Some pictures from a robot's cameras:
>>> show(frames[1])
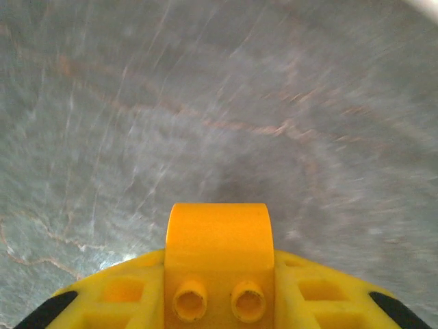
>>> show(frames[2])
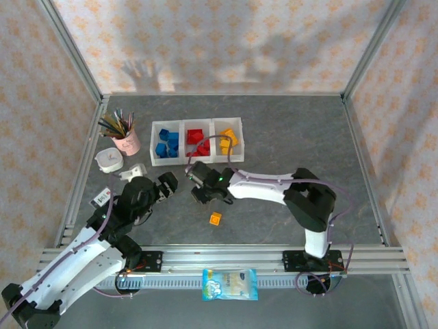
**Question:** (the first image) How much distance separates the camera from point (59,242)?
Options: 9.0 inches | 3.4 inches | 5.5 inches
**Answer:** 5.5 inches

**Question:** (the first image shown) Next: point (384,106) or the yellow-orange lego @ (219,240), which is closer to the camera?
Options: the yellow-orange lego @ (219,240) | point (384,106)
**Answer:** the yellow-orange lego @ (219,240)

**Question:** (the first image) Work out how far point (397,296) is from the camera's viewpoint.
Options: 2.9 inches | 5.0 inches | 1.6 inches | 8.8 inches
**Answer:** 5.0 inches

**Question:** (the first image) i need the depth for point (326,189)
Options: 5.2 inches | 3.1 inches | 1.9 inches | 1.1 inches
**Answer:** 5.2 inches

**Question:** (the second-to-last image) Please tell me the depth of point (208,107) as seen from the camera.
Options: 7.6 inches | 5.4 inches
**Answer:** 5.4 inches

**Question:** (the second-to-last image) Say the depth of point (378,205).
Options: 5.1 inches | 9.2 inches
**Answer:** 5.1 inches

